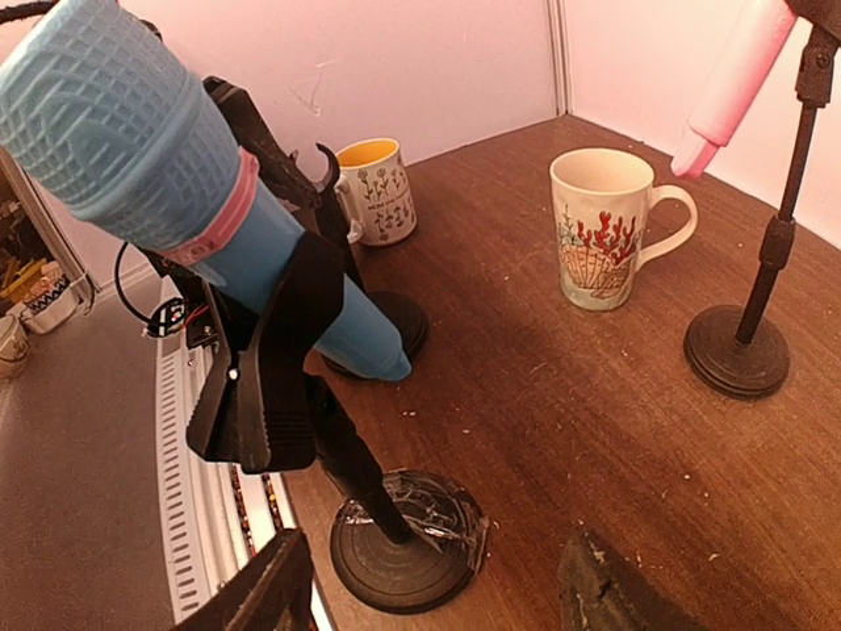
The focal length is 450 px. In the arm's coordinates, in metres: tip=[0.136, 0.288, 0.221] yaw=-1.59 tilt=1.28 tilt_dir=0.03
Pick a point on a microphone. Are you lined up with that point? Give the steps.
Microphone: at (764, 26)
Spot straight below the gripper: below the picture
Error right in the picture ≈ 0.205 m
Error up in the picture ≈ 0.194 m
Picture right, in the arm's axes = (cos(yaw), sin(yaw)) = (cos(-1.59), sin(-1.59)) = (-0.019, -1.000)
Picture up, in the arm's axes = (-sin(yaw), cos(yaw)) = (1.000, -0.019)
Move = error right × picture right + error up × picture up = 0.205 × (-0.019, -1.000) + 0.194 × (1.000, -0.019) = (0.190, -0.209) m
Target = tip + move = (0.136, 0.288) + (0.190, -0.209) = (0.326, 0.079) m
Length of the move = √(0.190² + (-0.209)²) = 0.282 m
Lined up (within 0.02 m)? 0.282 ≥ 0.02, so no
